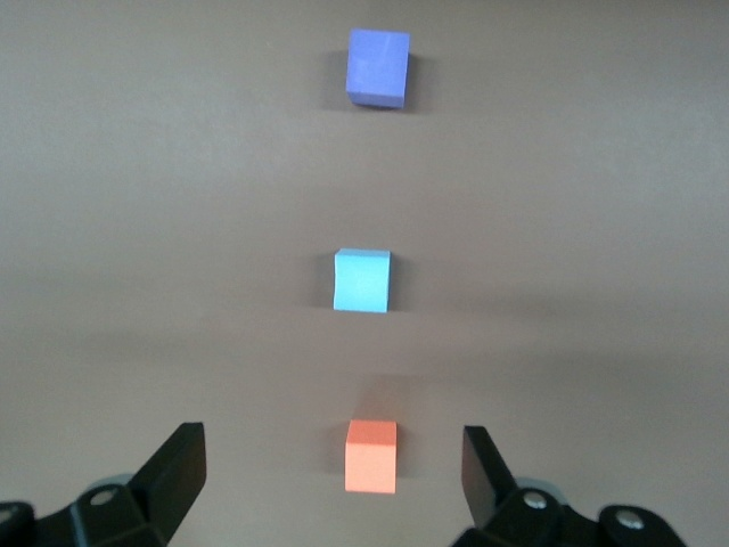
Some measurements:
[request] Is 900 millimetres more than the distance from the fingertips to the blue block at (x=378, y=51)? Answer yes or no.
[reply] yes
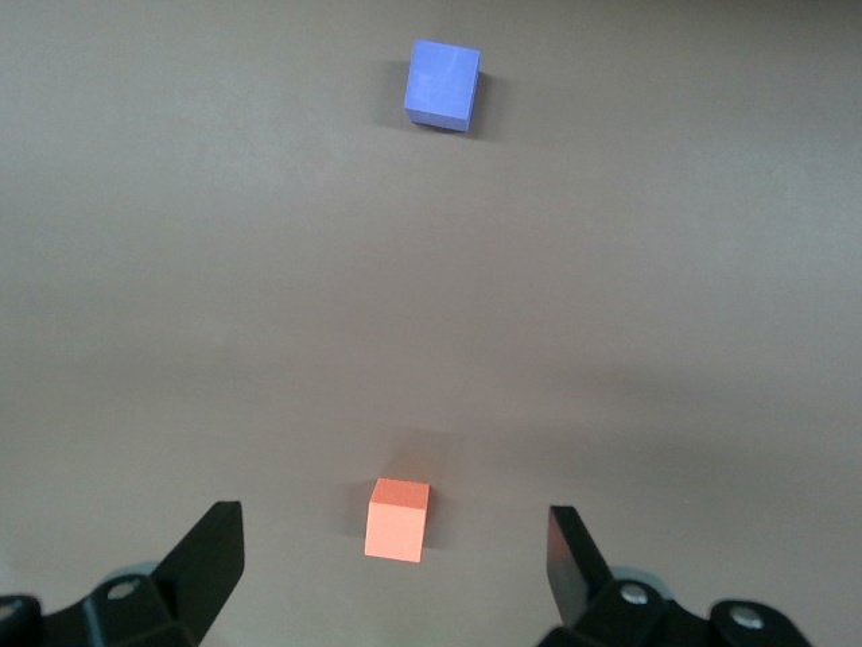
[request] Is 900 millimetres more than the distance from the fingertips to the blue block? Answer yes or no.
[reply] yes
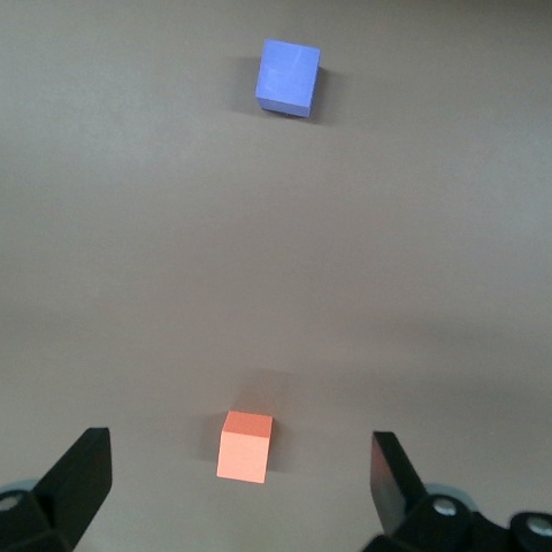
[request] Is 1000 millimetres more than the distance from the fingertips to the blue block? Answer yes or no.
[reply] yes
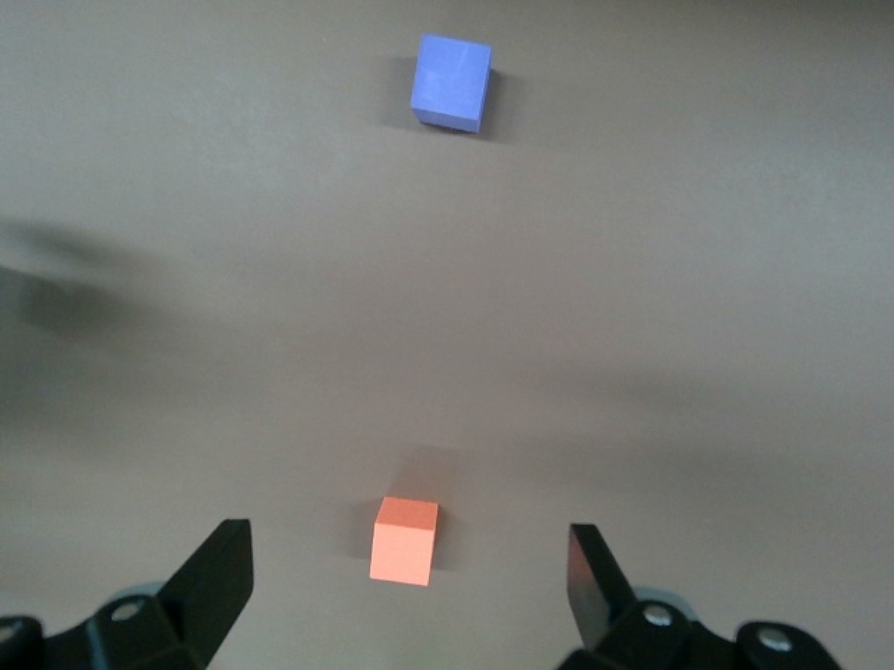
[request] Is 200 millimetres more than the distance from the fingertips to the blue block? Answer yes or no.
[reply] no
